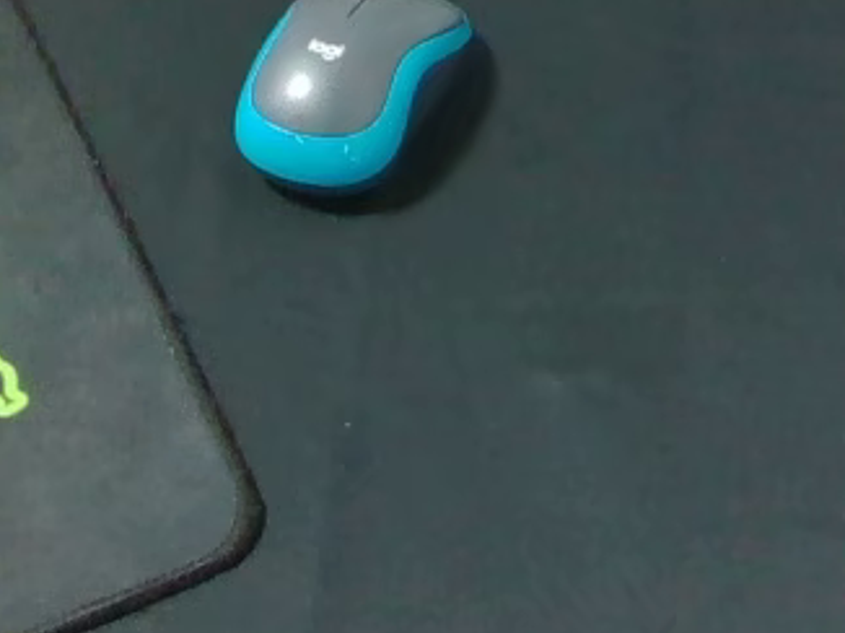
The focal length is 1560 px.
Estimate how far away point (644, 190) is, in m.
0.506
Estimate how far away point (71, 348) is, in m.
0.467
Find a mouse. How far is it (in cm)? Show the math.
Position in the image: (351, 66)
Edge pixels: (267, 37), (417, 124)
Apparent size = √((417 − 267)² + (124 − 37)²) = 173 px
Physical size ≈ 5.7 cm
Distance from the camera = focal length × physical size / apparent size = 1560 × 5.7 / 173 = 51.4 cm
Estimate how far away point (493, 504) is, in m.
0.429
